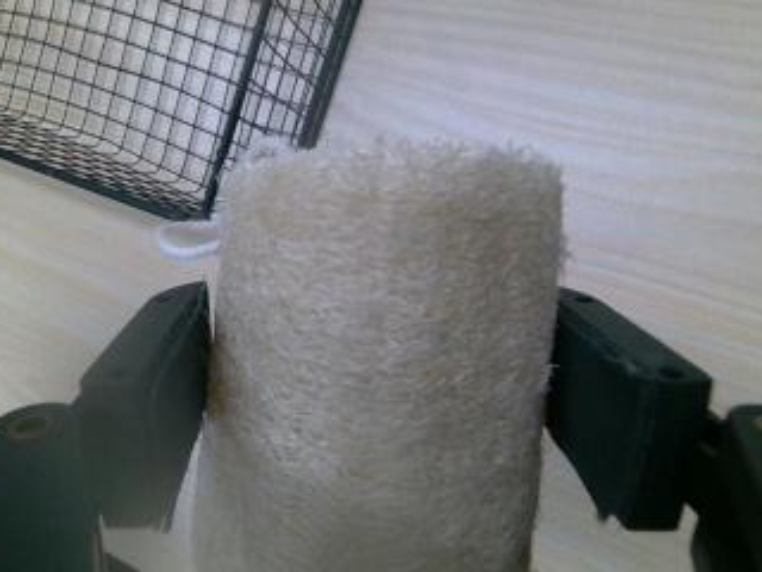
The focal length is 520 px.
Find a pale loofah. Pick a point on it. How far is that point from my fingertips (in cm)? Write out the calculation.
Where the fingertips would meet: pixel (361, 315), depth ~ 11.2 cm
Pale loofah: pixel (367, 463), depth ~ 7.1 cm
Ahead = object depth - fingertip depth = 7.1 - 11.2 = -4.1 cm
Right of the fingertips ~ -0.2 cm
Down from the fingertips ~ 1.8 cm
Distance = sqrt(ahead**2 + right**2 + down**2) = sqrt((-4.1)**2 + (-0.2)**2 + 1.8**2) = 4.5 cm
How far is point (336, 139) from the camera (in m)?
0.23
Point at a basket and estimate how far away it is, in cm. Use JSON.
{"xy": [115, 91], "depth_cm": 26.2}
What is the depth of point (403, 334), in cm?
6.8
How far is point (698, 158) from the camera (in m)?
0.19
